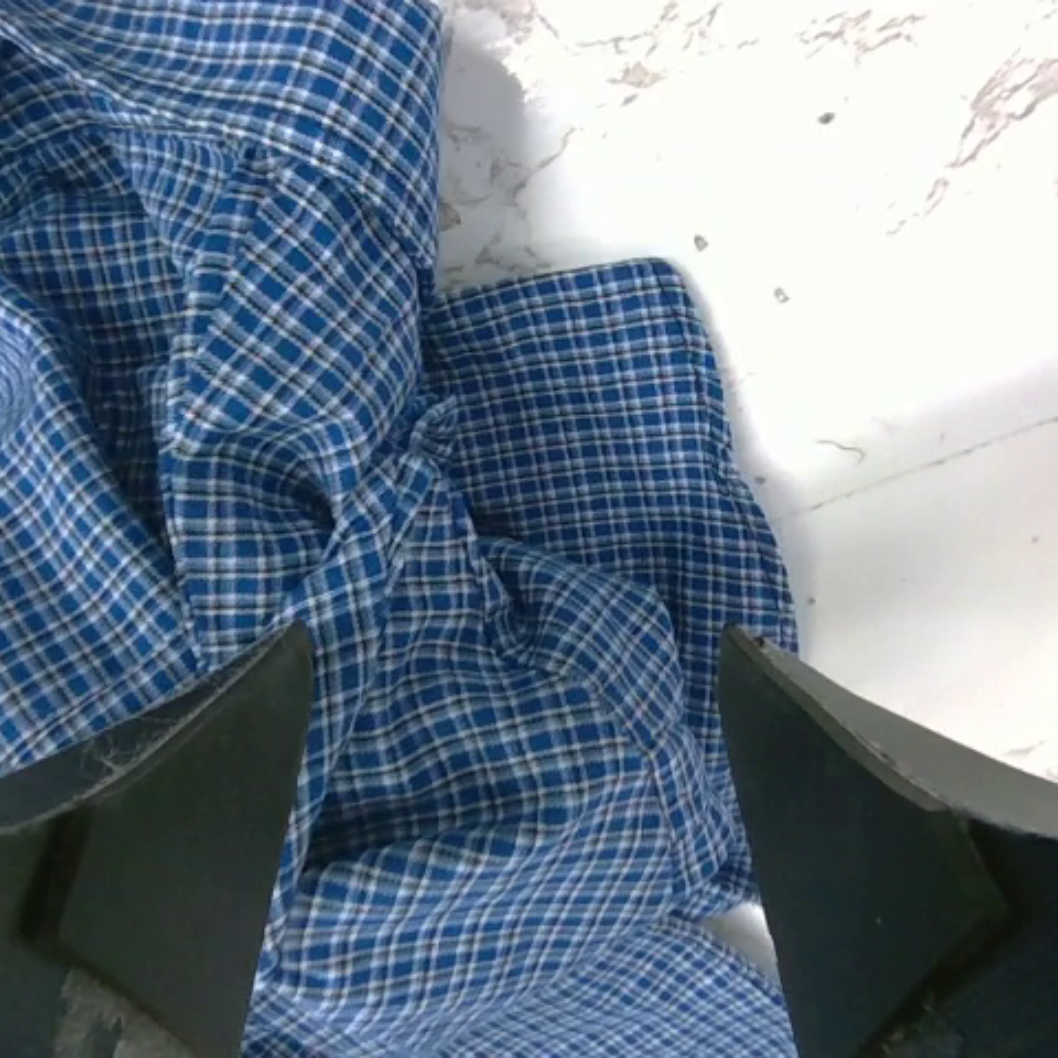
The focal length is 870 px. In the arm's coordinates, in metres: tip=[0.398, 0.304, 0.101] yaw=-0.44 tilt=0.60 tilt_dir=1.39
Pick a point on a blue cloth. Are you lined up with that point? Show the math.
Blue cloth: at (181, 413)
Spot straight below the gripper: (547, 568)
Offset right in the image: about -0.062 m
Offset up in the image: about 0.038 m
Image right, in the arm's axes = (cos(yaw), sin(yaw)) = (cos(-0.44), sin(-0.44)) = (0.905, -0.426)
Image up, in the arm's axes = (-sin(yaw), cos(yaw)) = (0.426, 0.905)
Move = offset right * image right + offset up * image up = -0.062 * (0.905, -0.426) + 0.038 * (0.426, 0.905) = (-0.040, 0.061) m
Goal = tip + move = (0.398, 0.304) + (-0.040, 0.061) = (0.358, 0.365) m
Distance to move = sqrt((-0.040)^2 + 0.061^2) = 0.073 m
Lined up (within 0.02 m)? 0.073 >= 0.02, so no
